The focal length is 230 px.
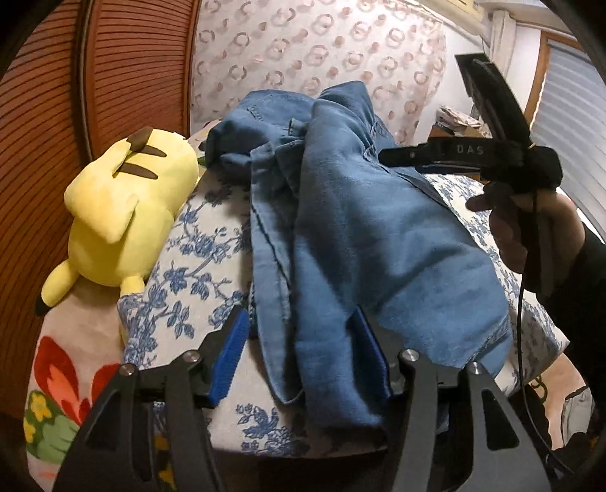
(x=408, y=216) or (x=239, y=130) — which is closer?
(x=408, y=216)

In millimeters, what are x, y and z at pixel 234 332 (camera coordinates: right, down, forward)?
(-29, 35, 92)

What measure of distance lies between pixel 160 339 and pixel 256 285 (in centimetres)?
6.9

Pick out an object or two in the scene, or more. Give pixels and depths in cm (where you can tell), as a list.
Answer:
- yellow plush (121, 212): 28.1 cm
- pants (364, 235): 11.5 cm
- wooden door (46, 114)
- bed (197, 257): 15.9 cm

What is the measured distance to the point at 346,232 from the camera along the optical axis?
0.119 metres

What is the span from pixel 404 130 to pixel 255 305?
2.366 metres

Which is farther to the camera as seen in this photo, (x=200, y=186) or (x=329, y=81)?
(x=329, y=81)

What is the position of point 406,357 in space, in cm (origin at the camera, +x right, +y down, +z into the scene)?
(3.8, 3.8, 7.1)

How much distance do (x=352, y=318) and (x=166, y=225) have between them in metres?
0.435

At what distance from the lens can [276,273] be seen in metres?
0.139

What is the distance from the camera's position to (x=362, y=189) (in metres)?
0.122

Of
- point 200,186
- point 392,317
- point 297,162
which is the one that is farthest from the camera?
point 200,186

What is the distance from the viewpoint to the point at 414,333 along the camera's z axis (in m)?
0.094

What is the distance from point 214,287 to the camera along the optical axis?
0.479ft

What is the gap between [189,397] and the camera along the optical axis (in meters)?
0.053

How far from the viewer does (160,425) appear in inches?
2.98

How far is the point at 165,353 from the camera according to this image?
0.105m

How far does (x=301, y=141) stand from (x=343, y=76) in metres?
2.052
